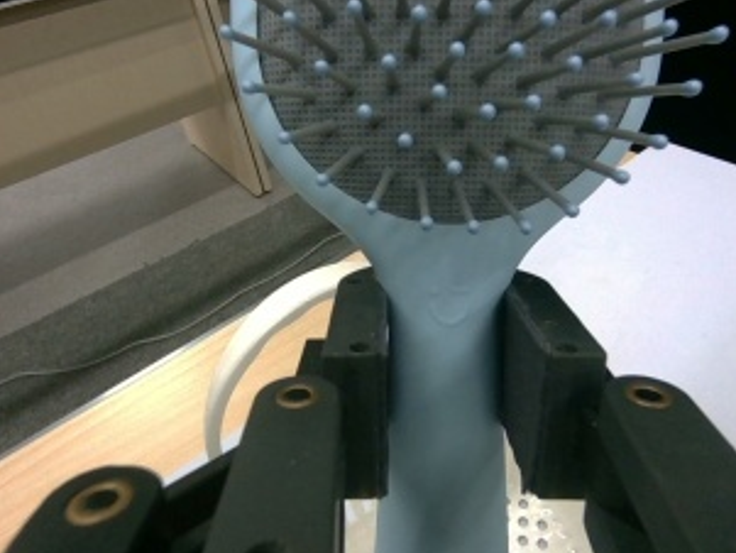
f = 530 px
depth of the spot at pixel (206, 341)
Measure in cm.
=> about 39.0cm
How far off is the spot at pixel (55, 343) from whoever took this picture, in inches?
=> about 54.4in
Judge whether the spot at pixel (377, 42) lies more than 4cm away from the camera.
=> yep
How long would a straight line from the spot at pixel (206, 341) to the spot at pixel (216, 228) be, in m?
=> about 1.339m
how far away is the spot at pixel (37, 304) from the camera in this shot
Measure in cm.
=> about 149.9cm
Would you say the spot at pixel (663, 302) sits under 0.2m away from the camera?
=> nope
